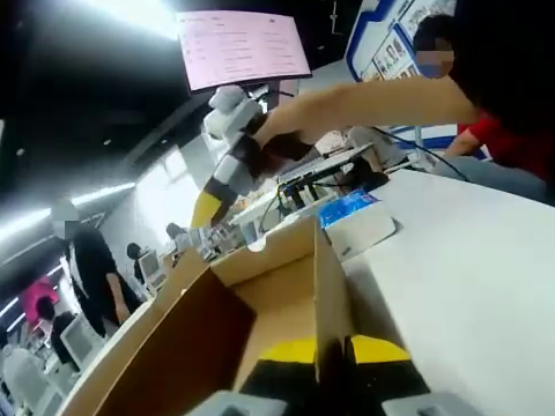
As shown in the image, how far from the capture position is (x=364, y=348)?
84mm

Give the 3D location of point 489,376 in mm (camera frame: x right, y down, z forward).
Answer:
(112, 93, 70)

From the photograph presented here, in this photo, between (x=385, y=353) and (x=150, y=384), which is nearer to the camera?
(x=385, y=353)

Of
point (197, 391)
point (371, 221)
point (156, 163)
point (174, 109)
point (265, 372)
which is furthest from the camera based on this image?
point (156, 163)

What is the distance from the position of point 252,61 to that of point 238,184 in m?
0.718

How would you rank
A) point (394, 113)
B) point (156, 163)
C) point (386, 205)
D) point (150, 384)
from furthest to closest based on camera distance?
point (156, 163) > point (386, 205) > point (394, 113) > point (150, 384)

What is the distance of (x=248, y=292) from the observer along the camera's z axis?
292 mm

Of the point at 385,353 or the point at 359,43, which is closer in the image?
the point at 385,353

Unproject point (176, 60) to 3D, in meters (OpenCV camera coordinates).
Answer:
(-1.336, -1.796, 2.402)

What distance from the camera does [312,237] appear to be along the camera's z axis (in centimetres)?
26.7

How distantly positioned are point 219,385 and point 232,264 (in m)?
0.142

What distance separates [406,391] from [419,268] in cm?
18.7

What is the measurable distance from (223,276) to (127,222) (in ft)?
16.164

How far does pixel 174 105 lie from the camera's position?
10.546 ft

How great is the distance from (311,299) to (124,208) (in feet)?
16.590

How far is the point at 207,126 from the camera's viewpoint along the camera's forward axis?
0.313 m

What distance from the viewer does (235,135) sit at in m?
0.302

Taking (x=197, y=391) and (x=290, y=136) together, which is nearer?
(x=197, y=391)

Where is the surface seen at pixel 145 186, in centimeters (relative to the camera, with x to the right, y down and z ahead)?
(-258.2, -45.6, 418.5)

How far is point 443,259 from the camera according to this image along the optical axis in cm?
19.5

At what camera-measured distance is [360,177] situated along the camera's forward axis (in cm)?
65.3

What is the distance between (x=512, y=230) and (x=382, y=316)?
0.542 ft

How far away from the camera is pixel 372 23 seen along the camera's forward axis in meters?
2.070
